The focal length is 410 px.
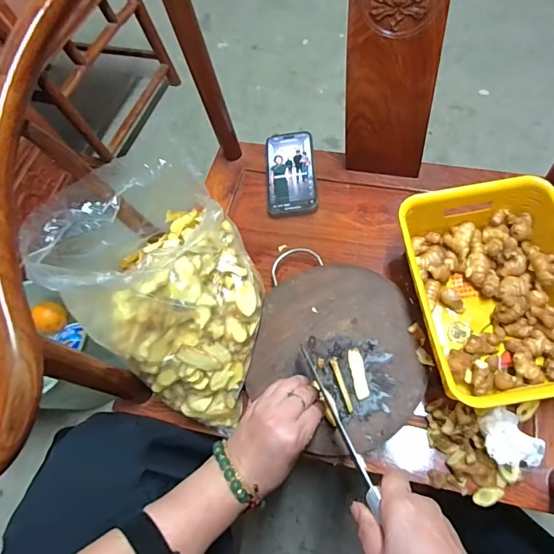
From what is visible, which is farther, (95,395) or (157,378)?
(95,395)

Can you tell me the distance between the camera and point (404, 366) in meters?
0.48

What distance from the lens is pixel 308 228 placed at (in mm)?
629

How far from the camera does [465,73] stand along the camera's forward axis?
1196 millimetres

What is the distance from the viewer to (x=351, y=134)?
591mm

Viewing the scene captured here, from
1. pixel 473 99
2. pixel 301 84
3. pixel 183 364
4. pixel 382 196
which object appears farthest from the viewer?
pixel 301 84

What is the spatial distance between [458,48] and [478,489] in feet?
4.38

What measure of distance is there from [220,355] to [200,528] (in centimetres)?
16.2

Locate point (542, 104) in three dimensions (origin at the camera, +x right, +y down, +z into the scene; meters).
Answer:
(0.778, -0.506, 1.077)

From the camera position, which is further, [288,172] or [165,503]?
[288,172]

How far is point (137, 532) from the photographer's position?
14.70 inches

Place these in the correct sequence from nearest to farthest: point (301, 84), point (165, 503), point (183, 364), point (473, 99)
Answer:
point (165, 503) → point (183, 364) → point (473, 99) → point (301, 84)

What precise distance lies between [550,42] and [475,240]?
3.765ft

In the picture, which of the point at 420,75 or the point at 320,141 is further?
the point at 320,141

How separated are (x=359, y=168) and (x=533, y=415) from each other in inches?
16.29

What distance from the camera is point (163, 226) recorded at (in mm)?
558

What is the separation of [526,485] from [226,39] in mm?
1492

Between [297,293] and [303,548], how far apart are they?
0.55 metres

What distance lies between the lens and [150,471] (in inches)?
16.70

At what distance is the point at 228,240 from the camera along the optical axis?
0.54 m

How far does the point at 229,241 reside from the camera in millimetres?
538

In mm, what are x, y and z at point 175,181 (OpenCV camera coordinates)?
(-122, -123, 528)

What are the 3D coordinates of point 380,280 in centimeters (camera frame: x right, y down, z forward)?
(13.9, 0.2, 53.2)
